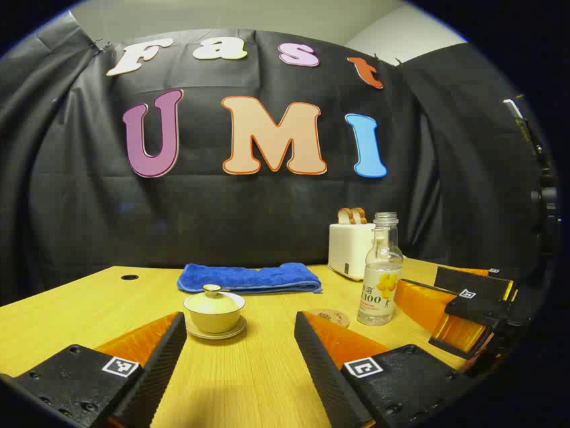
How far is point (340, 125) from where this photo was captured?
2.299 feet

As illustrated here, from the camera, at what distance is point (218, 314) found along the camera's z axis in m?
0.221

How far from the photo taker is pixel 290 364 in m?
0.186

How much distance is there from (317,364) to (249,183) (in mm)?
588

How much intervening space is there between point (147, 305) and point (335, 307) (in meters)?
0.355

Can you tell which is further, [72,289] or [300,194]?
[300,194]

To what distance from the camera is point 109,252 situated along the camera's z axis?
534mm

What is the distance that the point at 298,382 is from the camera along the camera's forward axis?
0.151m

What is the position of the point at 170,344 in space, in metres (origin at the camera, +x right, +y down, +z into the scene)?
(-0.062, 0.087, 0.089)

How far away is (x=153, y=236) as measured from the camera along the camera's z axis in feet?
1.920

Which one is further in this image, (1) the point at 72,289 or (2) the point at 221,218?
(2) the point at 221,218

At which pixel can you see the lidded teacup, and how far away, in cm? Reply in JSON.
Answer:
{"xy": [213, 310], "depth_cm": 22.5}

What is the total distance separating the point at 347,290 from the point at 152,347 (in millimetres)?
446

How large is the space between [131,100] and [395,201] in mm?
1065

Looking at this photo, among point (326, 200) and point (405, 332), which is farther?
point (326, 200)

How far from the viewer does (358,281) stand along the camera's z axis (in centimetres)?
51.2

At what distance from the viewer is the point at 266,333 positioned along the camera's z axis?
0.847 feet

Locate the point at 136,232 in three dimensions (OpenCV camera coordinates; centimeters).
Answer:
(-47.6, 6.3, 56.7)
